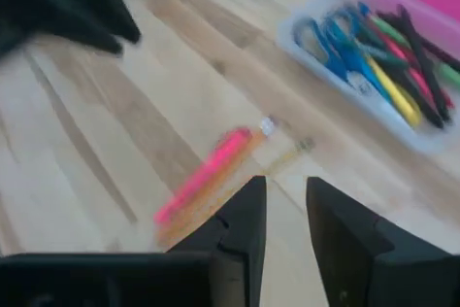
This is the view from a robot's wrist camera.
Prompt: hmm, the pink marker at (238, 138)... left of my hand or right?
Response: left

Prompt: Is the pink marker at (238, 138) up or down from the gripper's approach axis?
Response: down

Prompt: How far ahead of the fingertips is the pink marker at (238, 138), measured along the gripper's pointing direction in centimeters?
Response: 23.3

